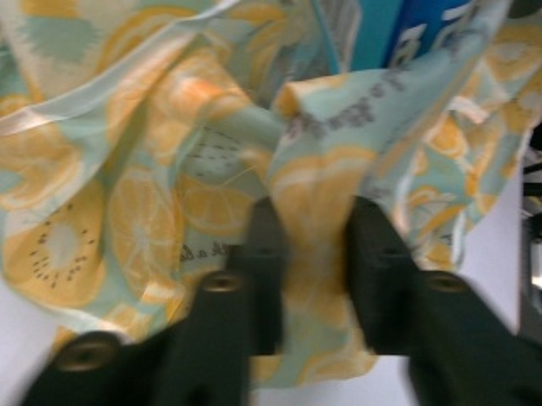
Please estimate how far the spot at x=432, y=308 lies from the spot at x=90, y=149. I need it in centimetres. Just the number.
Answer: 10.6
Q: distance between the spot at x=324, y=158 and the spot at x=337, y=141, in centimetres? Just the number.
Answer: 0.5
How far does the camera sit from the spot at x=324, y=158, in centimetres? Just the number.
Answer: 9.1
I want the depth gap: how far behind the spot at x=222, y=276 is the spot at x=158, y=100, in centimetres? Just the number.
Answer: 4.2
